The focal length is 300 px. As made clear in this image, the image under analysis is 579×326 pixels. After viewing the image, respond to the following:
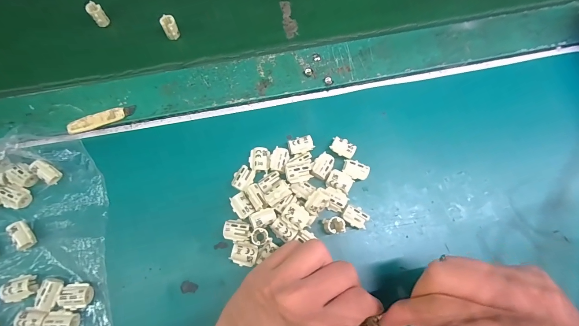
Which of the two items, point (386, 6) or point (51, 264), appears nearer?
point (51, 264)

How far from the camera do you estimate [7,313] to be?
22.7cm

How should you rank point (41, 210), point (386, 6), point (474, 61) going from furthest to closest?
point (386, 6), point (474, 61), point (41, 210)

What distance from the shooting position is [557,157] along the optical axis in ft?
1.017

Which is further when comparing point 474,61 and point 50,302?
point 474,61

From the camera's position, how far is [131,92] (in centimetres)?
28.5

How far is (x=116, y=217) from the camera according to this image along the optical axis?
24.7cm

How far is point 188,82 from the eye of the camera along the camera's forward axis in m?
0.292

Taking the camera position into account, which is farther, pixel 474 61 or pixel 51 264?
pixel 474 61

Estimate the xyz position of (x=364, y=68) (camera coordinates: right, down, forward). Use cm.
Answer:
(7.7, -9.8, 31.2)

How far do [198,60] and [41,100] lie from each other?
15.7 cm

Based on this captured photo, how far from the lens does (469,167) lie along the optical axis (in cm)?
29.7

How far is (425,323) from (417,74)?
0.235m

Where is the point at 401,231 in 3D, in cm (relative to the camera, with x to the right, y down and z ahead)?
(10.0, 6.2, 27.5)

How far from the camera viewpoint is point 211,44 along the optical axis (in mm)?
316

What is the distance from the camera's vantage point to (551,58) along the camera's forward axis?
32.9 cm

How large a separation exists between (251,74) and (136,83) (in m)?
0.116

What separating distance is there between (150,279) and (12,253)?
0.389 ft

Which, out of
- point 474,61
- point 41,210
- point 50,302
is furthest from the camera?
point 474,61

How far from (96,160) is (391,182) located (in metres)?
0.269

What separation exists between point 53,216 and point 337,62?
303 mm

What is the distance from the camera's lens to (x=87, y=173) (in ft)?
0.828

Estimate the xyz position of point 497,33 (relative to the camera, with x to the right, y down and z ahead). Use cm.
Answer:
(22.3, -14.0, 33.2)
